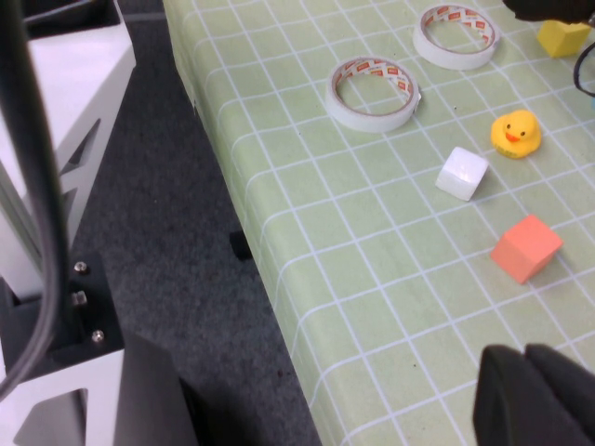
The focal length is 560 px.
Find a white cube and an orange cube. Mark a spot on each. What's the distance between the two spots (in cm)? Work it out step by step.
White cube: at (463, 171), depth ≈ 50.9 cm
Orange cube: at (527, 246), depth ≈ 46.0 cm
Offset across the image ≈ 7.6 cm
Depth offset = 50.9 - 46.0 = 4.9 cm
Straight-line distance = sqrt(offset across the image^2 + depth offset^2) = sqrt(7.6^2 + 4.9^2) = 9.0 cm
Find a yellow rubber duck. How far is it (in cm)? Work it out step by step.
Location: (515, 130)
Edge pixels: (507, 114), (525, 156)
Apparent span = sqrt((525 - 507)^2 + (156 - 114)^2) = 46 px
Actual span ≈ 4.4 cm
Distance from the camera = focal length * actual span / apparent span = 560 * 4.4 / 46 = 53.6 cm
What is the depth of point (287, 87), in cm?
59.2
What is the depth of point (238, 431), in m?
1.058
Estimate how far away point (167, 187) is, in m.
1.345
